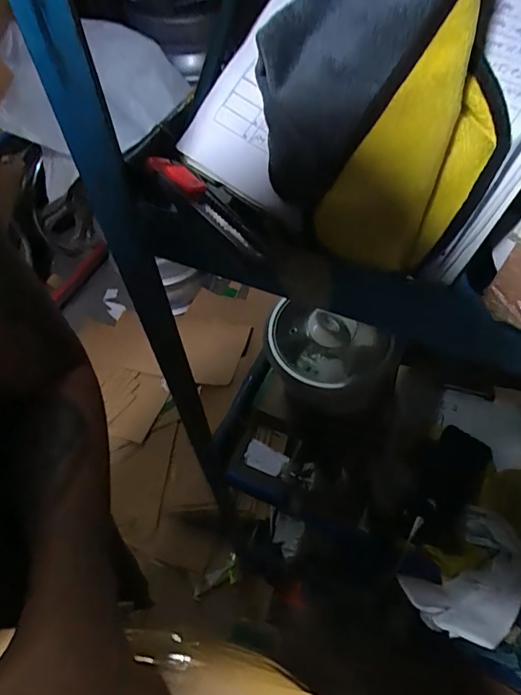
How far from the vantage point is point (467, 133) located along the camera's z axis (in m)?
0.277

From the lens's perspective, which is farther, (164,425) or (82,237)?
(82,237)

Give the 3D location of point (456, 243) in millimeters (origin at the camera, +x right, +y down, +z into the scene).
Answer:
(115, -61, 276)

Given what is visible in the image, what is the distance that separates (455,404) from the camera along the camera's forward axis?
849 millimetres

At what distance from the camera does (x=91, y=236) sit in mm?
2135

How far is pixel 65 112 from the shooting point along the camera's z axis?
0.290m

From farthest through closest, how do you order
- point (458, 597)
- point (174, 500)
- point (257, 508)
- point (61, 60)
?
point (174, 500), point (257, 508), point (458, 597), point (61, 60)

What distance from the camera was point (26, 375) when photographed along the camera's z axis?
35.3 centimetres

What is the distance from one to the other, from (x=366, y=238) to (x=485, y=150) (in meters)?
0.082

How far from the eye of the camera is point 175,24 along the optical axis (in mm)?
1565

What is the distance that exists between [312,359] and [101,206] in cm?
52.6

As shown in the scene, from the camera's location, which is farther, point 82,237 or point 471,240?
point 82,237

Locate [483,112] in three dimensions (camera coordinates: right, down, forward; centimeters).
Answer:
(12.7, -13.4, 26.9)

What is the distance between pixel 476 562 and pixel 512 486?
0.131m

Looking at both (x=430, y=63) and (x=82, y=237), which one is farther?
(x=82, y=237)

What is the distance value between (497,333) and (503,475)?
0.578m

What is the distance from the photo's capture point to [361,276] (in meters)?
0.291

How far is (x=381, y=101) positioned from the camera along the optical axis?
0.871 feet

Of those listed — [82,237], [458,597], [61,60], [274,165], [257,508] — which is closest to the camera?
[61,60]

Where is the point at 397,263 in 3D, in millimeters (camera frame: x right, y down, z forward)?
(83, -51, 285)

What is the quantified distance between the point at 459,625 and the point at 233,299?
1.561 metres

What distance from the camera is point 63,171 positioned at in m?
1.426

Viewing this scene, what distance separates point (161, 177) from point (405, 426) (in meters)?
0.605
